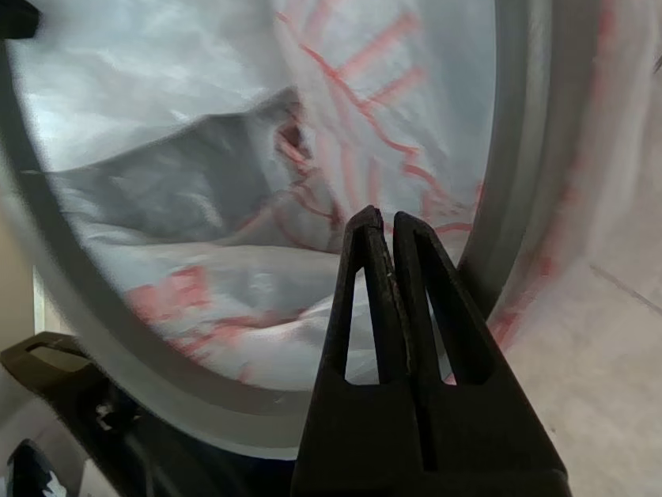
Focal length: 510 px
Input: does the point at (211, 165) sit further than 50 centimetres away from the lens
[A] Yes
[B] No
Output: [B] No
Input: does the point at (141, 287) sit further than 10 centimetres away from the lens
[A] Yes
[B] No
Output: [A] Yes
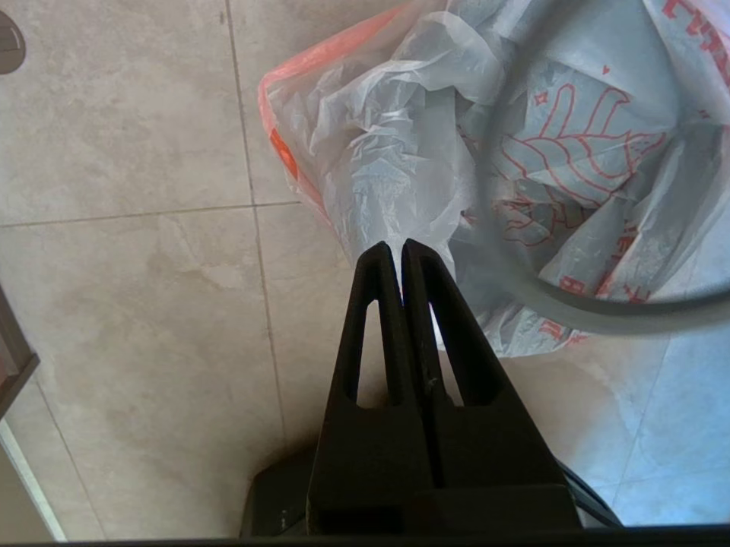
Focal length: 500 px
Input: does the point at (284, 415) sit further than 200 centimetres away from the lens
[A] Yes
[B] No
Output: [B] No
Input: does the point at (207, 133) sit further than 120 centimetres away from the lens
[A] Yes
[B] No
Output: [B] No
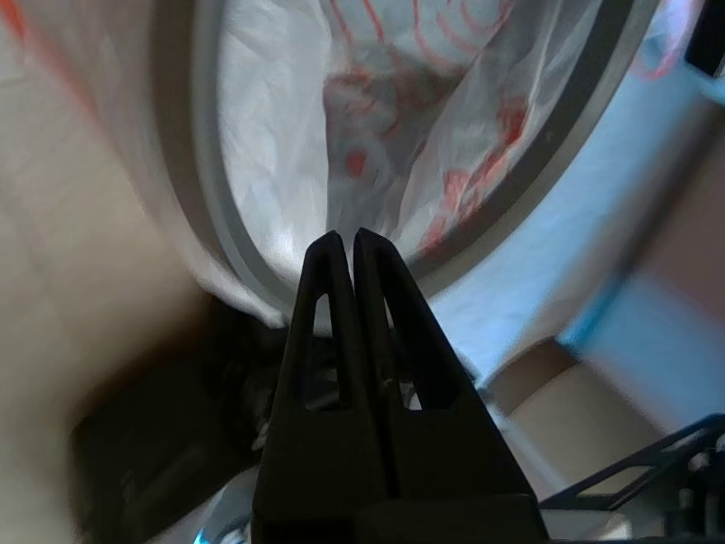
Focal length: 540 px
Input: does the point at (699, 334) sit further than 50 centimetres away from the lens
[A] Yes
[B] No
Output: [A] Yes
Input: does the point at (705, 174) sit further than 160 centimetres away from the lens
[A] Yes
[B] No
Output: [B] No
